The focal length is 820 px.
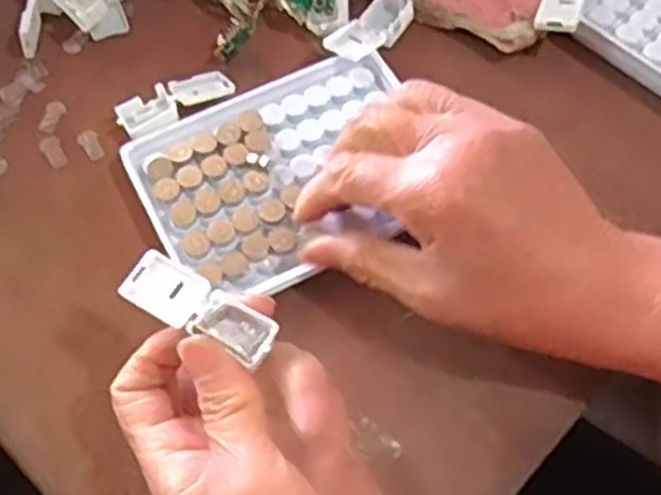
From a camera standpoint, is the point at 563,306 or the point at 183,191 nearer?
the point at 563,306

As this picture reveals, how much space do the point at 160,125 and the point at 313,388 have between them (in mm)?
170

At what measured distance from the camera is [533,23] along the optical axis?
1.289 ft

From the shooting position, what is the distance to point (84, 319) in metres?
0.34

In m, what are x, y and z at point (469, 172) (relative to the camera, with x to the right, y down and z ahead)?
(0.047, -0.026, 0.284)

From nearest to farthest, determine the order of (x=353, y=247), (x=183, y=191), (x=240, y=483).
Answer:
(x=240, y=483), (x=353, y=247), (x=183, y=191)

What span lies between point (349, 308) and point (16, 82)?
0.656 feet

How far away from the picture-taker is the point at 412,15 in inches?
16.00

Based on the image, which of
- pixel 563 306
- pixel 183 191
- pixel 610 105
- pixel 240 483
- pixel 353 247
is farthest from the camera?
pixel 610 105

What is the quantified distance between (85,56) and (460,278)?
230 mm

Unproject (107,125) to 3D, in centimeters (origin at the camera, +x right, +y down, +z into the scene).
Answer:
(-10.6, -5.8, 38.5)

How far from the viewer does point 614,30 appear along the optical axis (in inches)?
15.63

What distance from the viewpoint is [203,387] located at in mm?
266

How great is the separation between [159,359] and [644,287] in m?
0.17

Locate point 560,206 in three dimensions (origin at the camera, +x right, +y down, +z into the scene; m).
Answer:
(0.081, -0.015, 0.295)

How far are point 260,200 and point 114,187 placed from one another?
0.07 m

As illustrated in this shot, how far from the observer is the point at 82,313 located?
33.9 centimetres

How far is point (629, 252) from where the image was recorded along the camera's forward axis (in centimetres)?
29.8

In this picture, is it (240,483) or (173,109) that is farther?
(173,109)

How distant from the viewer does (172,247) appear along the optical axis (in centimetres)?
34.5

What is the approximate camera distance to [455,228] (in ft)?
0.92

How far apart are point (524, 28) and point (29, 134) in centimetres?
24.1
